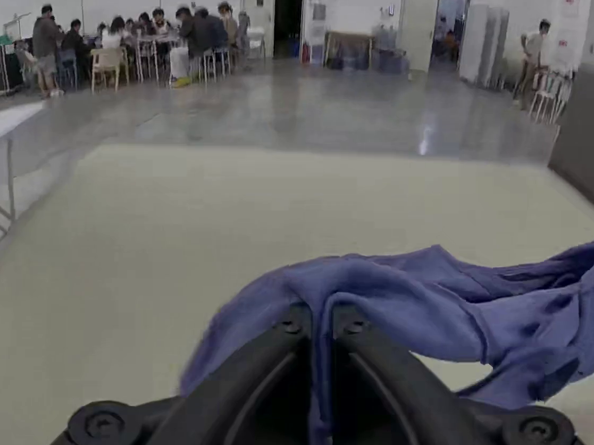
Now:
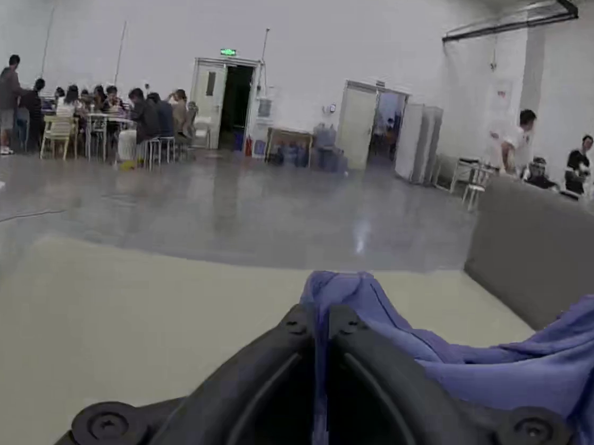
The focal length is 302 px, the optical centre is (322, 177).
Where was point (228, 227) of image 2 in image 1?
[291, 130]
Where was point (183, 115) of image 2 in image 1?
[234, 28]
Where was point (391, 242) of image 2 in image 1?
[460, 144]
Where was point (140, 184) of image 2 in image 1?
[196, 98]
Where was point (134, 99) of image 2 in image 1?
[182, 17]
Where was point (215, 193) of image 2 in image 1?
[274, 99]
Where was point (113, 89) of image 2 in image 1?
[158, 12]
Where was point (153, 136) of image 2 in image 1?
[206, 50]
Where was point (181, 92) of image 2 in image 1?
[226, 5]
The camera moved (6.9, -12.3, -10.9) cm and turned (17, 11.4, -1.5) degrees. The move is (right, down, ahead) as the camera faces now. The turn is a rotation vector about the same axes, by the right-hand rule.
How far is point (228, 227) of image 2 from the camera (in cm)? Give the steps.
Match in image 1: (291, 130)
Lens distortion: small
Corrected for the turn = (291, 130) rotated by (-17, -11.4, 1.5) degrees = (228, 219)
Shift in y = 219 − 227 = -8 px, too small to triangulate
Estimated depth ≈ 282.8 cm
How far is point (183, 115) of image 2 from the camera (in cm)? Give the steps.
Match in image 1: (234, 28)
Lens distortion: too large to triangulate
Estimated depth ≈ 500.4 cm
